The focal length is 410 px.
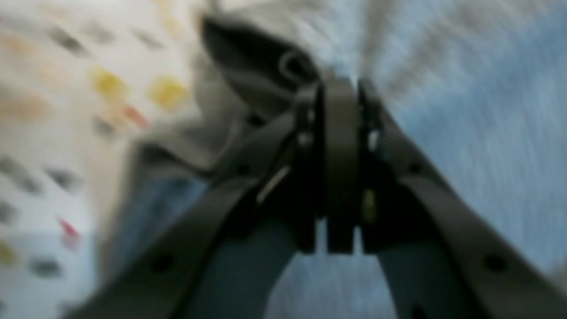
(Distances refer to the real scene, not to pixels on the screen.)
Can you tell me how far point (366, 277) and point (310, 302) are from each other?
28 millimetres

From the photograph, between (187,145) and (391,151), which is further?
(187,145)

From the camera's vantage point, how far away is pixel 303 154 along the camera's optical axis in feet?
0.320

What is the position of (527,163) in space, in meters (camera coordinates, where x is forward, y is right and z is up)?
(0.206, 0.131, -0.002)

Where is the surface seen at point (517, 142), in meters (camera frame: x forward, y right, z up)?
(0.206, 0.126, 0.009)

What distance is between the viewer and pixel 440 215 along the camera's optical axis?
0.232 ft

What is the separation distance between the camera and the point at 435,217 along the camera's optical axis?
2.77 inches

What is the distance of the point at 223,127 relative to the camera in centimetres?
18.6

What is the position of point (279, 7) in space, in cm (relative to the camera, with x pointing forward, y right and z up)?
(18.8, -0.2, 7.1)

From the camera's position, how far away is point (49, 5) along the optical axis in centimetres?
17.8

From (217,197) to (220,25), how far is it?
119 millimetres

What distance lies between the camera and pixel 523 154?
8.10 inches

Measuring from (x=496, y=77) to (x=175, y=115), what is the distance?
0.161 metres

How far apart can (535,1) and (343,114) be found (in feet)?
0.575

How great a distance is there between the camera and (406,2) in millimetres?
196

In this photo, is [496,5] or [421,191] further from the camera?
[496,5]

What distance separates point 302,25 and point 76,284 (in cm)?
14.8

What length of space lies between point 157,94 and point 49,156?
0.049 meters

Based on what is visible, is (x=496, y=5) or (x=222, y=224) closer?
(x=222, y=224)

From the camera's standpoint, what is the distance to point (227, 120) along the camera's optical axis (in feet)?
0.612

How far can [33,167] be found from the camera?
180mm
